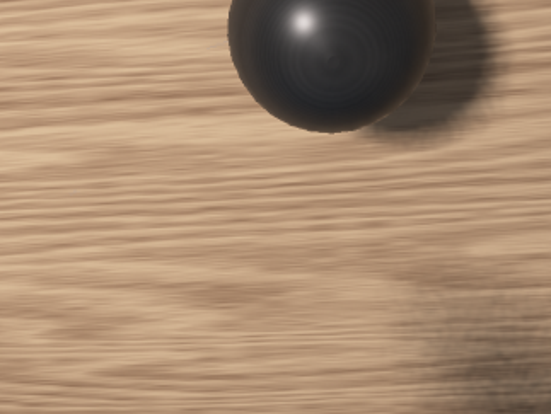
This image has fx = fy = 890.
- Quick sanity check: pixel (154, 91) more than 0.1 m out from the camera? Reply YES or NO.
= YES
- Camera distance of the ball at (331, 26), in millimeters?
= 164
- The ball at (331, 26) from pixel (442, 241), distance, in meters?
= 0.086
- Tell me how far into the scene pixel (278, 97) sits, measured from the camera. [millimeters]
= 175
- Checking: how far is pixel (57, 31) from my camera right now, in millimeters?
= 209
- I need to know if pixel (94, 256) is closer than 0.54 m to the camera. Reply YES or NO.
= YES
